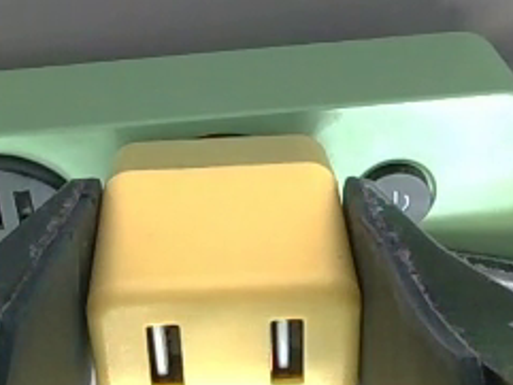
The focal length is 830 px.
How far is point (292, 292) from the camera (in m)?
0.125
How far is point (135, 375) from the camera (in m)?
0.129
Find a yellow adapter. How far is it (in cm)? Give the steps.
Position in the image: (222, 296)
Endpoints: (92, 280), (352, 269)
Apparent size = √((352 − 92)² + (280 − 269)²) = 260 px
Actual size ≈ 4.0 cm
Depth = focal length × actual size ÷ apparent size = 830 × 4.0 ÷ 260 = 12.8 cm
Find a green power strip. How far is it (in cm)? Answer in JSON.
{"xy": [435, 103], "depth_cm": 16.5}
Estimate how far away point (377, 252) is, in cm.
11.3
